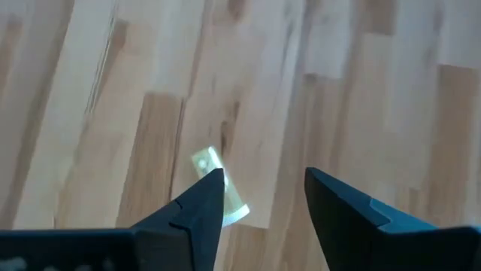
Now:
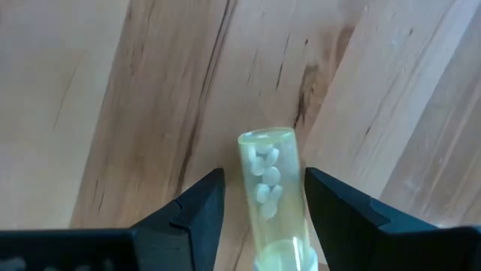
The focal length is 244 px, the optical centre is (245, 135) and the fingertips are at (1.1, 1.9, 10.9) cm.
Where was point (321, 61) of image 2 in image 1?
[227, 118]
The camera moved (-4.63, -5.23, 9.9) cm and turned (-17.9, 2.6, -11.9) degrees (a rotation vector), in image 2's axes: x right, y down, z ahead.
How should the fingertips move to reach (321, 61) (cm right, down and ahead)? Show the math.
Same point in image 1: (227, 118)
Lens distortion: small
With the camera's turn undone = (227, 118) rotated by (17.9, -2.6, 11.9) degrees = (227, 32)
Shift in x = 227 - 321 = -94 px
Pixels from centre = 227 - 245 = -18 px
Depth = (focal length * move right - pixels from centre * move ahead) / shift = (244 * (-4.63) - (-18) * 9.9) / (-94) = (-1129.72 - (-178.2)) / (-94) = -951.52 / (-94) = 10.1 cm
Right of the camera = (x - centre x) * depth / focal length = (321 - 245) * 10.1 / 244 = 3.1 cm
Down from the camera = (y - centre y) * depth / focal length = (61 - 135) * 10.1 / 244 = -3.1 cm
Offset = (right, down, depth) - fingertips = (3.1, -3.1, 10.1) - (1.1, 1.9, 10.9) = (2.0, -5.0, -0.8) cm
Between the fingers? no
